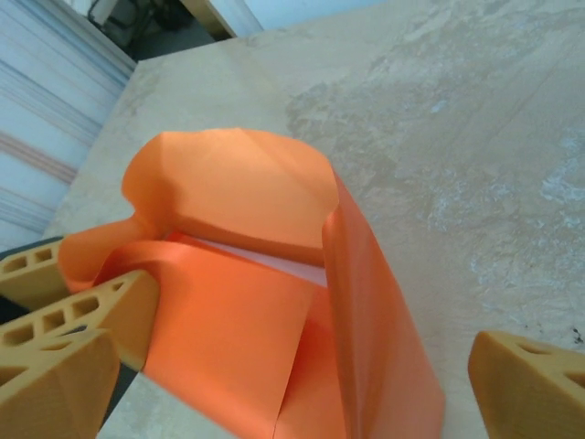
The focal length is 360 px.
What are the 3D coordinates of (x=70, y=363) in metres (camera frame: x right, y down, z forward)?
(-0.048, 0.032, 0.078)

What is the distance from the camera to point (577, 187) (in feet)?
0.790

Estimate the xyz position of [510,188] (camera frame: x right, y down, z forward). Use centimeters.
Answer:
(16.1, -2.1, 26.2)

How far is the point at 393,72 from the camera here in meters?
0.367

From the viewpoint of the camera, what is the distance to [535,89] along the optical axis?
28.3 centimetres

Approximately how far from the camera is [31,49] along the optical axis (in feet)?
2.035

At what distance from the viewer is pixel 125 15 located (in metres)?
2.576

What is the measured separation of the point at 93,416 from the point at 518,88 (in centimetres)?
34.6

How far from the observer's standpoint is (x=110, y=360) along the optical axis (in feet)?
0.305

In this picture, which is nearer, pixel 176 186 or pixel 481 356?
pixel 481 356

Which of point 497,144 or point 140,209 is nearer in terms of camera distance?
point 140,209

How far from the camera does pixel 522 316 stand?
0.227m

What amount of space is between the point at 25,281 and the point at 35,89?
622 millimetres

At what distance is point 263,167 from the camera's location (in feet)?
0.454

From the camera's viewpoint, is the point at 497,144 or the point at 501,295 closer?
the point at 501,295

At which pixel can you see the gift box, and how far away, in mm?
(285, 263), 161 mm

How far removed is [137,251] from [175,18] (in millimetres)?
3032

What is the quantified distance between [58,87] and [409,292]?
71.1cm
